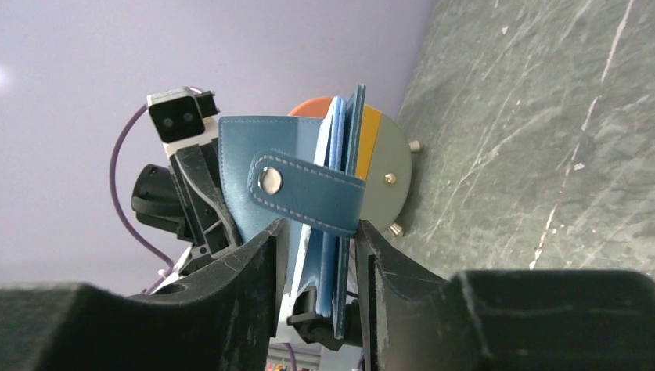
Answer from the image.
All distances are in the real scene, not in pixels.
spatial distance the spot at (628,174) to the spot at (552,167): 2.8 in
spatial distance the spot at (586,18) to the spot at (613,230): 8.6 in
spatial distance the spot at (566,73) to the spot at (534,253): 7.2 in
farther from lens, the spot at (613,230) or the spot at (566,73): The spot at (566,73)
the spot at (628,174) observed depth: 9.7 in
